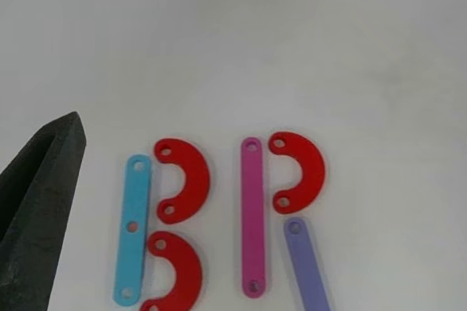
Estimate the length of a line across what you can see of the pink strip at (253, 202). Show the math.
Physical size ~ 13.0 cm
Edges: (253, 137), (253, 297)
Size in pixels = 297 - 137 = 160 px
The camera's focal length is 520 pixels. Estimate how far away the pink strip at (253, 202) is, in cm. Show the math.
Depth = focal length * physical size / size in pixels = 520 * 13.0 / 160 = 42.2 cm
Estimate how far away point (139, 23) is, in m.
0.492
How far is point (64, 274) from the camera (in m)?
0.402
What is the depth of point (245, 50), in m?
0.473
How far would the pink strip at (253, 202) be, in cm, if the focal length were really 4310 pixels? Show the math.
Depth = focal length * physical size / size in pixels = 4310 * 13.0 / 160 = 350.2 cm
